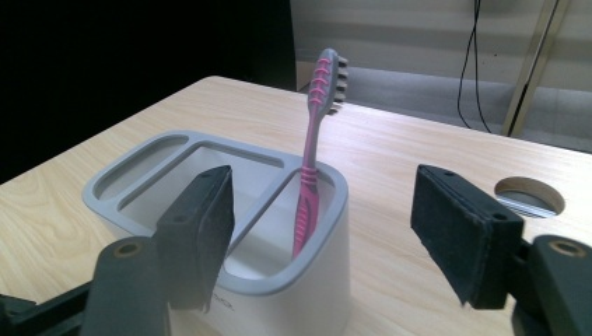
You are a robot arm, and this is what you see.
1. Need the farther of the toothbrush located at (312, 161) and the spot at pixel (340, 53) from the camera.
Ranking the toothbrush located at (312, 161) and the spot at pixel (340, 53) by depth, the farther comes out as the spot at pixel (340, 53).
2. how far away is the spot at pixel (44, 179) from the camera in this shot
Along the camera's viewing axis, the spot at pixel (44, 179) is 16.1 inches out.
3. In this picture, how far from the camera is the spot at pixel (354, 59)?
The camera sees the spot at pixel (354, 59) at a depth of 61.6 inches.
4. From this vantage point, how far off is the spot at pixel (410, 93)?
From the viewpoint of this photo, the spot at pixel (410, 93) is 64.8 inches away.
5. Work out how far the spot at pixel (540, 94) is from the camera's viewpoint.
The camera depth at the spot at pixel (540, 94) is 59.1 inches.
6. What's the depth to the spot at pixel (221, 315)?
In this image, the depth of the spot at pixel (221, 315) is roughly 6.0 inches.
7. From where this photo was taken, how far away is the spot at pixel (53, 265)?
The camera sees the spot at pixel (53, 265) at a depth of 11.3 inches.
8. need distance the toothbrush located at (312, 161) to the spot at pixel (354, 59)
The toothbrush located at (312, 161) and the spot at pixel (354, 59) are 60.7 inches apart.
